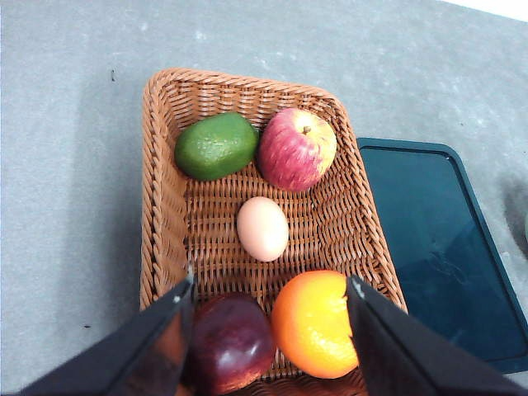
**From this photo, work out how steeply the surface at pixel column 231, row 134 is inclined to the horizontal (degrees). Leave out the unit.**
20

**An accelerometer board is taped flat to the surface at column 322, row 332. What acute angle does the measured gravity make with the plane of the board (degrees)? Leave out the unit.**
74

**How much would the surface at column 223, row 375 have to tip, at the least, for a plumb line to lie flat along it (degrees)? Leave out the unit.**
54

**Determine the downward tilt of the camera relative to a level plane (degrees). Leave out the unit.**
57

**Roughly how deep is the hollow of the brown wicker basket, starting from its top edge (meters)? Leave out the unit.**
0.054

